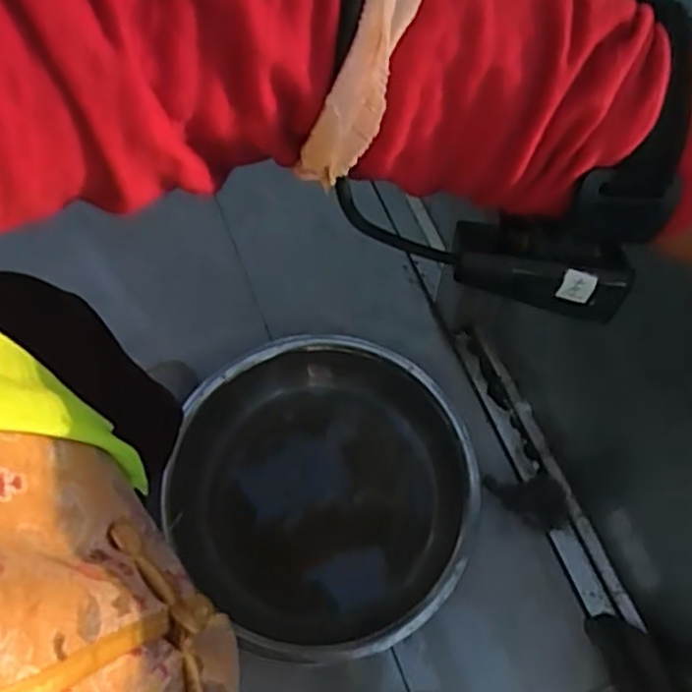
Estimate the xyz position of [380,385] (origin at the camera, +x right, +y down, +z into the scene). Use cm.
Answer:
(4.0, 4.5, 80.8)

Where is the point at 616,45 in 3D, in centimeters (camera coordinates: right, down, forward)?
(8.1, -8.9, 21.1)

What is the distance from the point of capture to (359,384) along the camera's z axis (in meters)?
0.81

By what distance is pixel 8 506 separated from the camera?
0.699 feet

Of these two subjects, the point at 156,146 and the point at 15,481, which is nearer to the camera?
the point at 156,146

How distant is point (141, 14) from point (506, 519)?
2.412 ft

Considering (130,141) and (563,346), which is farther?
(563,346)

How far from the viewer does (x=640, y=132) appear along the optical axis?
219mm

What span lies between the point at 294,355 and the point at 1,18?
0.65m

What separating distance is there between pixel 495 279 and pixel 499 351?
610 mm

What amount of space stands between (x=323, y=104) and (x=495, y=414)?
0.71m

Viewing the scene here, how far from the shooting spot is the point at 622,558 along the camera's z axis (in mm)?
745

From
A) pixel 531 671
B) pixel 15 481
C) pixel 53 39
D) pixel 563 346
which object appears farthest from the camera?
pixel 563 346

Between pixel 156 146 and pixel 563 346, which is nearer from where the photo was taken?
pixel 156 146

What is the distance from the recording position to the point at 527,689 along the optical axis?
765mm

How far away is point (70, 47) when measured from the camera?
0.548 feet

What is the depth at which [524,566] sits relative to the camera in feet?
2.63

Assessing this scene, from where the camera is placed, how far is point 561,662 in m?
0.77

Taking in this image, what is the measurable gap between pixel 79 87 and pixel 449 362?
757 mm

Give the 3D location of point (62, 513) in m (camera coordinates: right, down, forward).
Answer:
(-0.092, 0.054, 0.230)

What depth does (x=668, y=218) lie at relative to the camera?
24.1 cm

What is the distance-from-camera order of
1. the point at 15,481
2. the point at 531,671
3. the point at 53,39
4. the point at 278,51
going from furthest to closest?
the point at 531,671 > the point at 15,481 > the point at 278,51 > the point at 53,39

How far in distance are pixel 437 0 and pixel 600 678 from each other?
75.3 centimetres
